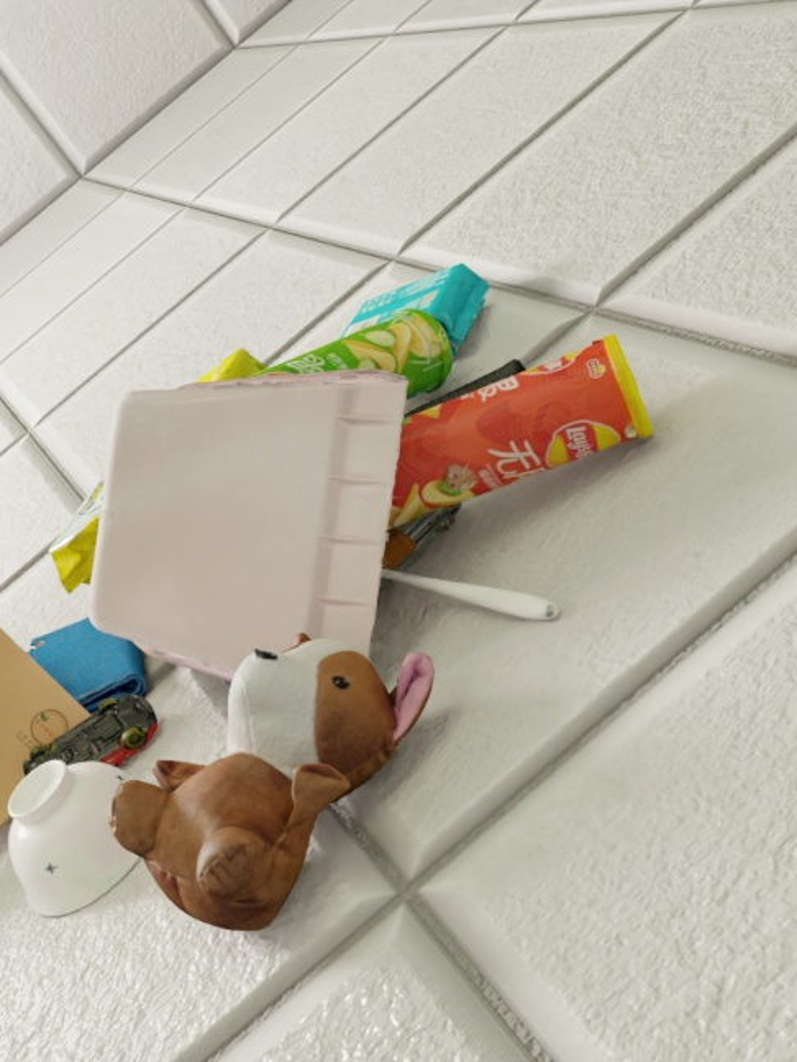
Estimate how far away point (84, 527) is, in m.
1.241
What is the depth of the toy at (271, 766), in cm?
87.5
